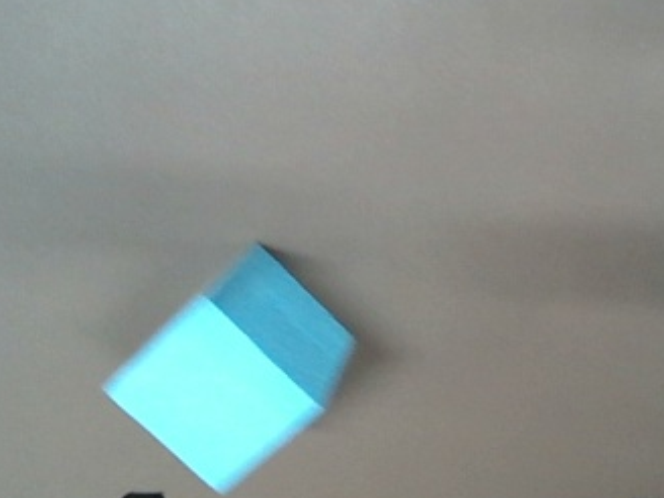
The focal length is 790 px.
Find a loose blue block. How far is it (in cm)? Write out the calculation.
Position in the image: (227, 381)
Opposite edges: (165, 447), (315, 296)
Size in the image = sqrt((315 - 165)^2 + (447 - 296)^2) = 213 px
True size ≈ 8.3 cm
Distance = focal length * true size / size in the image = 790 * 8.3 / 213 = 30.8 cm
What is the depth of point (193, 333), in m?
0.285
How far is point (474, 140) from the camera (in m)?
0.309
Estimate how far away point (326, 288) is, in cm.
33.7
